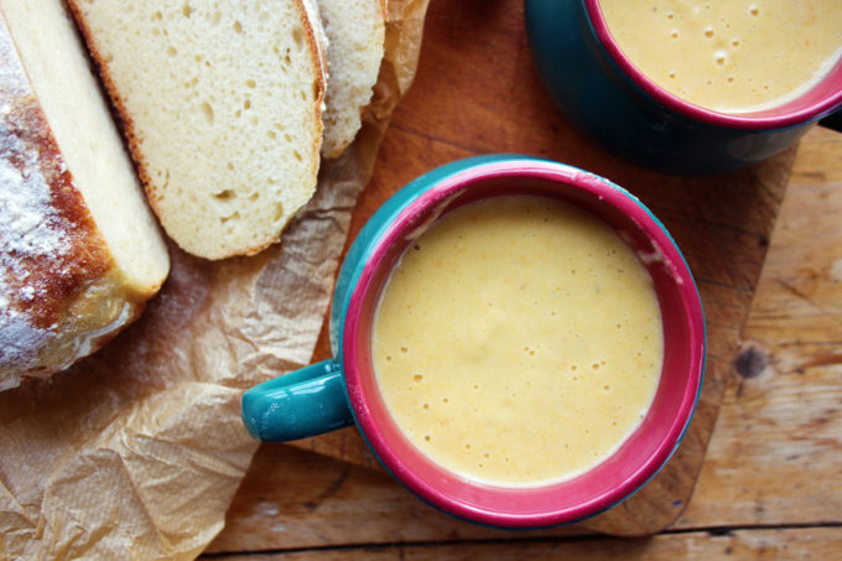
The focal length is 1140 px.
### I'm curious how wide the mug handle @ x=297, y=404 is.
0.7 inches

### Width across the ceramic mug @ x=362, y=394, please.
Options: 16.5 inches | 4.0 inches | 33.4 inches | 8.1 inches
4.0 inches

### Q: distance between the ceramic mug @ x=362, y=394 and the mug rim @ x=363, y=337?
0.7 inches

### For my lab report, what is the width of the mug rim @ x=363, y=337?
Options: 1.0 inches | 4.0 inches | 1.6 inches | 2.5 inches
4.0 inches

